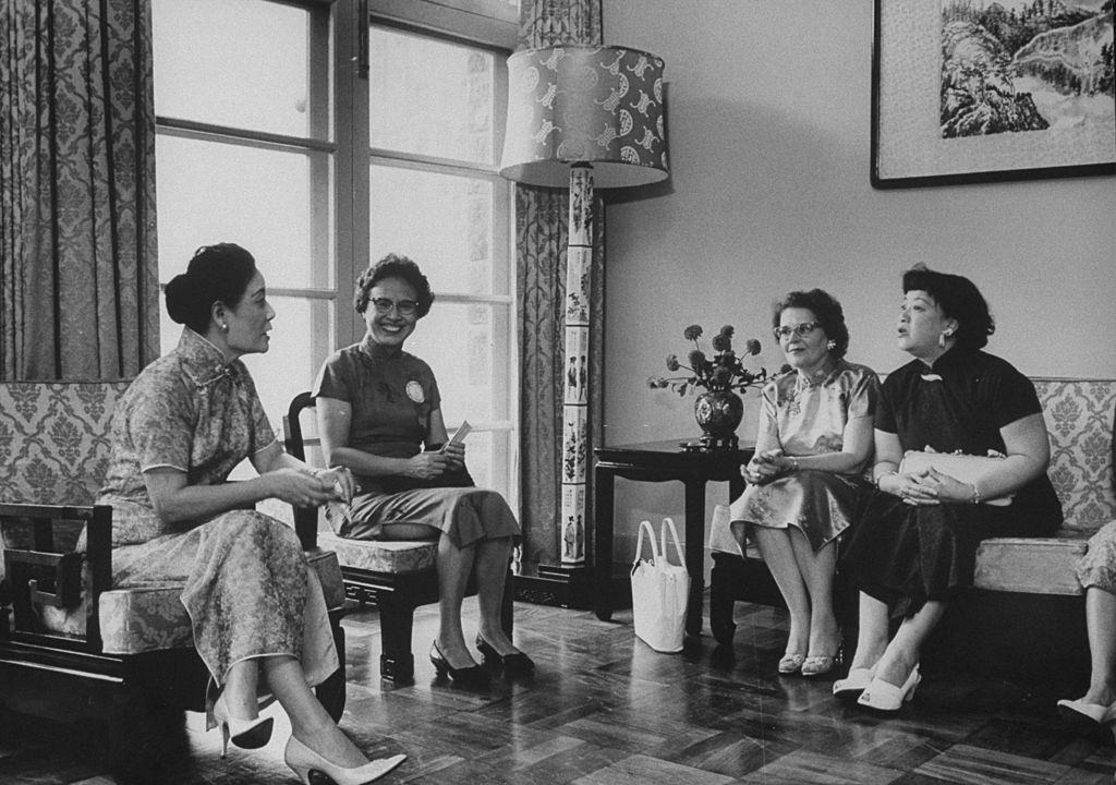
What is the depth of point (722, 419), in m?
4.004
